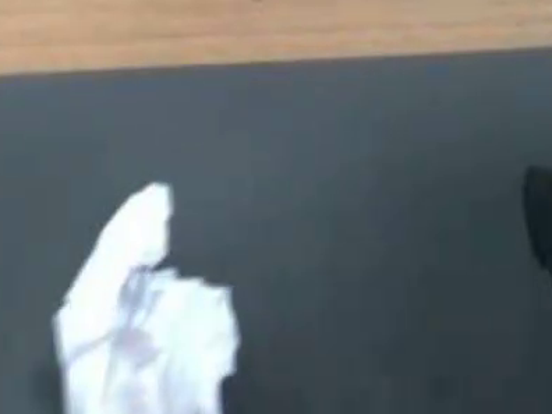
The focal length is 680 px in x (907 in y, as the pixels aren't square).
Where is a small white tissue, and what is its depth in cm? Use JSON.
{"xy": [145, 338], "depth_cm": 18.3}
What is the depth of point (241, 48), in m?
0.289
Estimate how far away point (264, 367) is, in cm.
20.6
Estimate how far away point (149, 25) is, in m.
0.299
